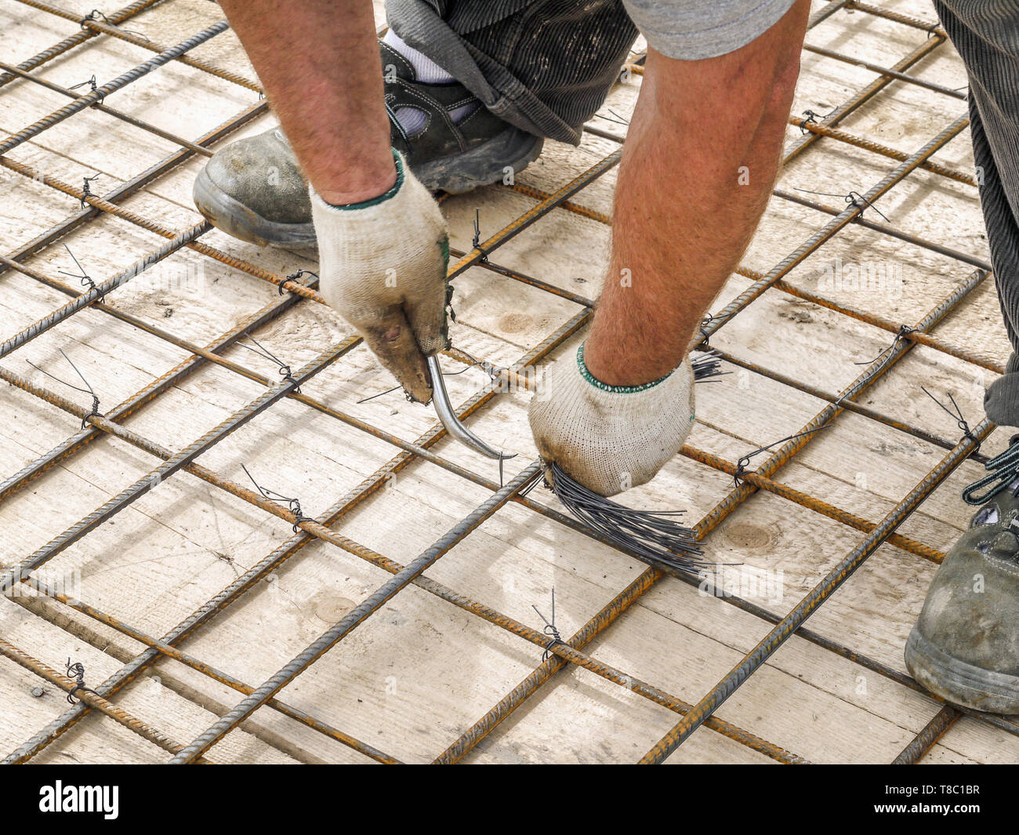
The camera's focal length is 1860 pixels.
The longest side of the work boot @ (432, 152) is approximately 1.0 feet.
The direct distance between the white knit glove @ (388, 274) and the work boot @ (432, 152) works out to 1.1 feet.
The real width of the white knit glove @ (388, 274) is roughly 0.3 feet.
Measured from the camera, the work boot @ (432, 152) is 5.2 feet away.
